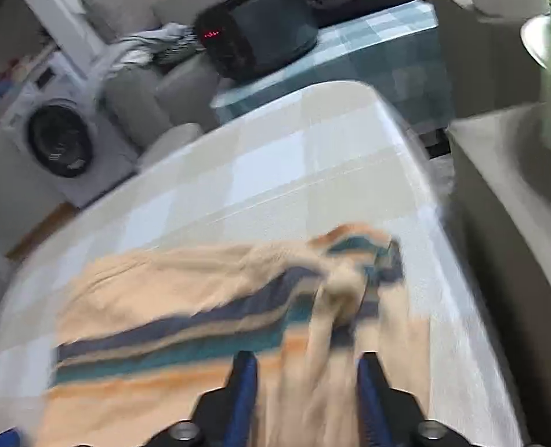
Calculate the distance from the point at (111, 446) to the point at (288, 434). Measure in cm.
11.7cm
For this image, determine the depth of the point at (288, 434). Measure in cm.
11.4cm
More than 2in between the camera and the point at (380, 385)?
Yep
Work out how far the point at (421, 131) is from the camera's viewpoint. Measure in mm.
873mm
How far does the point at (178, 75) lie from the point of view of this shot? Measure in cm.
140.4cm
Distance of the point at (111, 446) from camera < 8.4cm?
Nope
